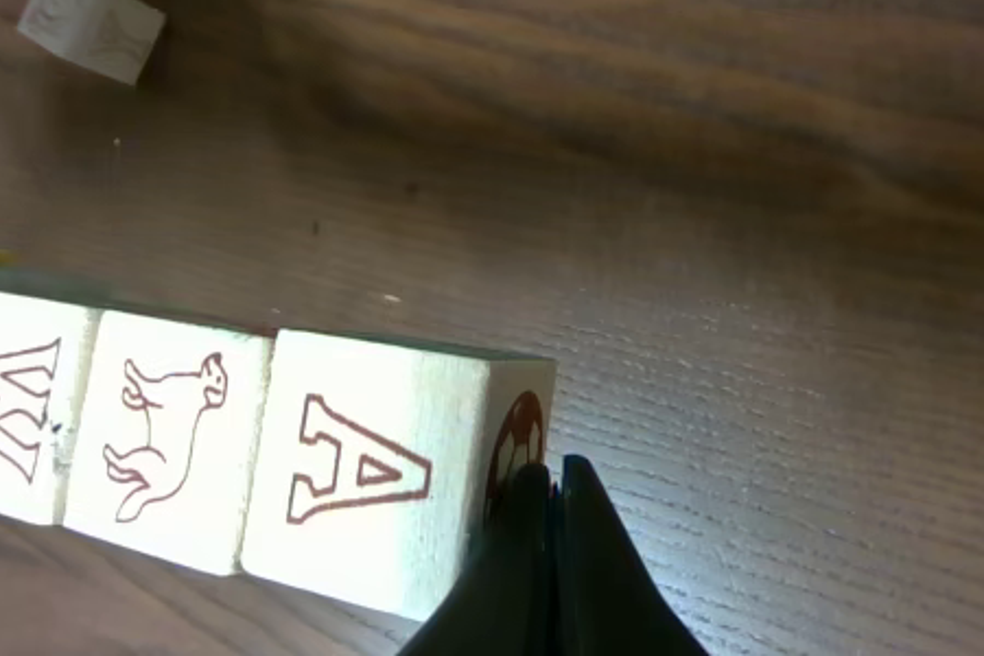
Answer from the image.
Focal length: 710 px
Prompt: Camera distance of the smooth cream cube seen at <403, 425>?
Response: About 79 mm.

Prompt: How wide must the gripper open to fit around the smooth cream cube seen at <403, 425>?
Response: About 29 mm.

